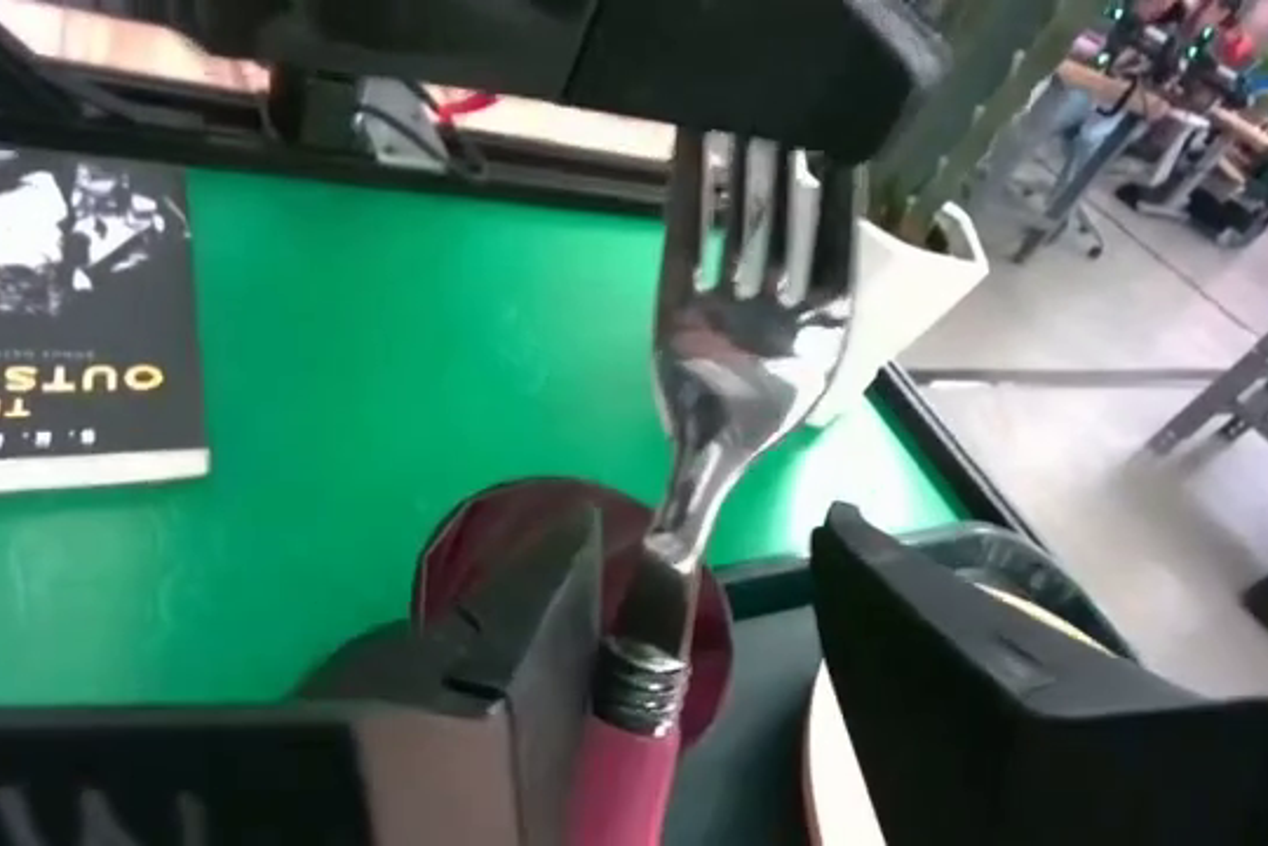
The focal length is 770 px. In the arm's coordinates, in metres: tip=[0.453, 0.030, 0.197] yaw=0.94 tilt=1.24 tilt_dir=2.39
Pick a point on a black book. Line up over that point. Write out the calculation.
Black book: pixel (52, 363)
Where the gripper would land: (725, 551)
Error right in the picture: about -0.210 m
Error up in the picture: about 0.183 m
Picture right, in the arm's axes = (cos(yaw), sin(yaw)) = (cos(0.94), sin(0.94)) = (0.590, 0.808)
Picture up, in the arm's axes = (-sin(yaw), cos(yaw)) = (-0.808, 0.590)
Move = error right * picture right + error up * picture up = -0.210 * (0.590, 0.808) + 0.183 * (-0.808, 0.590) = (-0.272, -0.062) m
Target = tip + move = (0.453, 0.030) + (-0.272, -0.062) = (0.181, -0.032) m
Distance to move = sqrt((-0.272)^2 + (-0.062)^2) = 0.279 m
Already lined up (within 0.02 m)? 0.279 >= 0.02, so no
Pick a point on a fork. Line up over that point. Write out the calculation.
Fork: pixel (745, 341)
Where the gripper would land: (725, 551)
Error right in the picture: about -0.010 m (as if seen from straight overhead; perspective puts the point's pixel right of the landing spot)
Error up in the picture: about 0.008 m
Picture right, in the arm's axes = (cos(yaw), sin(yaw)) = (cos(0.94), sin(0.94)) = (0.590, 0.808)
Picture up, in the arm's axes = (-sin(yaw), cos(yaw)) = (-0.808, 0.590)
Move = error right * picture right + error up * picture up = -0.010 * (0.590, 0.808) + 0.008 * (-0.808, 0.590) = (-0.012, -0.003) m
Target = tip + move = (0.453, 0.030) + (-0.012, -0.003) = (0.441, 0.027) m
Distance to move = sqrt((-0.012)^2 + (-0.003)^2) = 0.012 m
Already lined up (within 0.02 m)? 0.012 < 0.02, so yes
